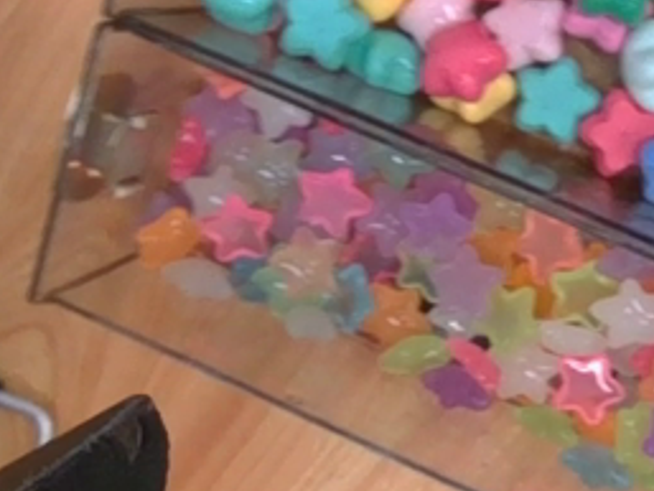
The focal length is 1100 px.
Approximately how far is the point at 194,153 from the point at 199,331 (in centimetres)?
5.4

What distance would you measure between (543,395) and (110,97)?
144 mm

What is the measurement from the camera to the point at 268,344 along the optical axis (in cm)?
31.9

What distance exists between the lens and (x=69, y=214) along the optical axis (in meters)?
0.305

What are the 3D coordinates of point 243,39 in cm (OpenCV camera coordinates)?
(-2.1, -5.5, 30.1)

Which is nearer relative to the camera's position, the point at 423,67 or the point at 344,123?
the point at 344,123

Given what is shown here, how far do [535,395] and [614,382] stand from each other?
0.023m

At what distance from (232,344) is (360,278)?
41 mm

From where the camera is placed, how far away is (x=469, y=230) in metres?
0.311

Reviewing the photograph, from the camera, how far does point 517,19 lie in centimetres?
29.4

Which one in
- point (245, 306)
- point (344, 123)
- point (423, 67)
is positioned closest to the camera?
point (344, 123)

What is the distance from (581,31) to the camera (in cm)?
28.9

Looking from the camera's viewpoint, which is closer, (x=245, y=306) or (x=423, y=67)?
(x=423, y=67)

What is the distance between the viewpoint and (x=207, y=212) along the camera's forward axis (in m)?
0.331

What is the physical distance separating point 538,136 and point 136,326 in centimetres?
12.2

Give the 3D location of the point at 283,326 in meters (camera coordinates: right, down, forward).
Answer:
(-0.011, 0.024, 0.324)

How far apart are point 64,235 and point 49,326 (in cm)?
9.0

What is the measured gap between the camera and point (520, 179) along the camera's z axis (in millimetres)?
285

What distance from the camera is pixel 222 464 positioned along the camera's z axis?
1.232 ft

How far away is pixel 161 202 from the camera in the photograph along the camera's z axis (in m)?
0.329

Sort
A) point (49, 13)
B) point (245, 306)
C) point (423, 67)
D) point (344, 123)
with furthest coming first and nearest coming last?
point (49, 13), point (245, 306), point (423, 67), point (344, 123)

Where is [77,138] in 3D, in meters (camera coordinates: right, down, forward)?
(-0.064, -0.028, 0.301)
